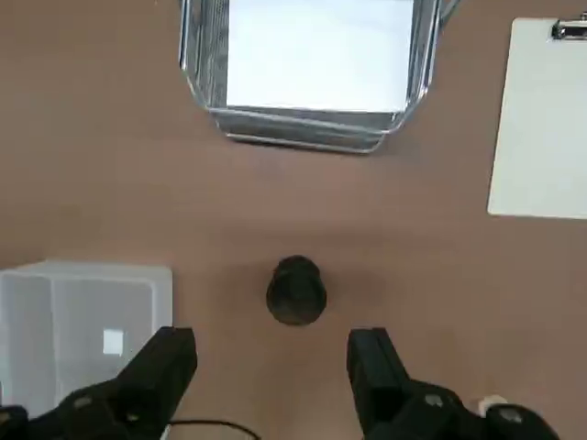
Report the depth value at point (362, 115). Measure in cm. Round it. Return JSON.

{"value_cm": 42}

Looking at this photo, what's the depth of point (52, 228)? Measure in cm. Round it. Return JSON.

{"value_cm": 61}

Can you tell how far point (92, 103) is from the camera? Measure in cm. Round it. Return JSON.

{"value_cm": 58}

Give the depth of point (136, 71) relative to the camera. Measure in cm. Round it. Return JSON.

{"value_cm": 57}

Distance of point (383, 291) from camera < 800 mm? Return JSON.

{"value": true}

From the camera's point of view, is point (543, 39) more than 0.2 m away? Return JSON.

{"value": true}

